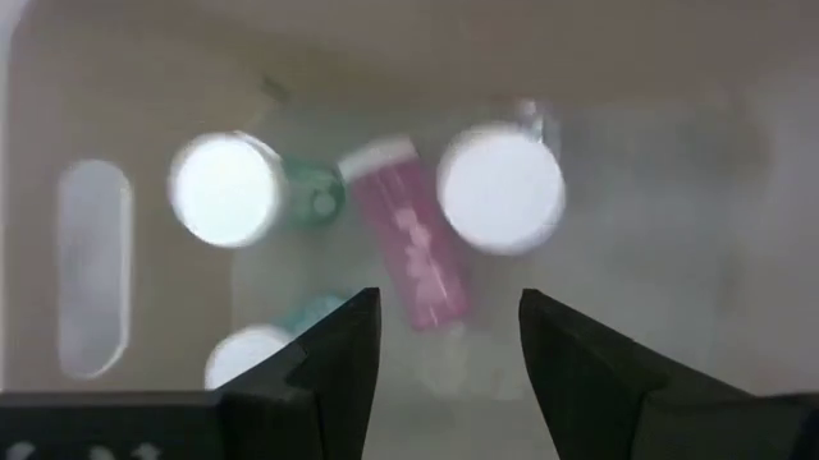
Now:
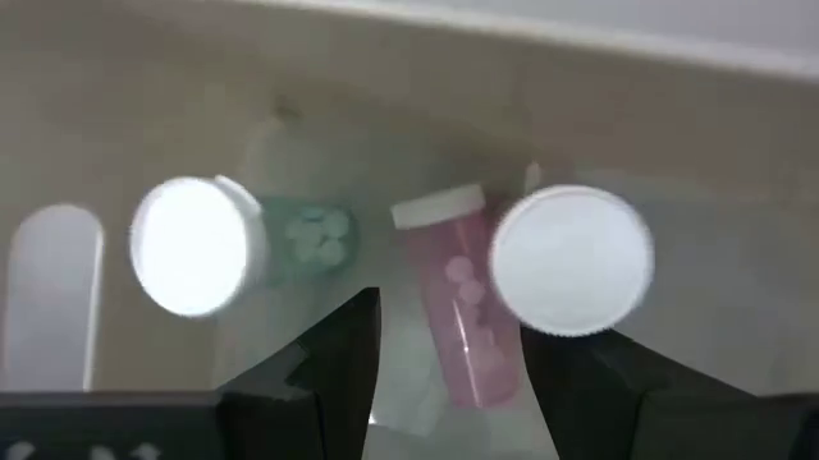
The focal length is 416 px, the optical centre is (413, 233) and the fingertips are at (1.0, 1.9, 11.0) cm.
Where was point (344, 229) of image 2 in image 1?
[331, 183]
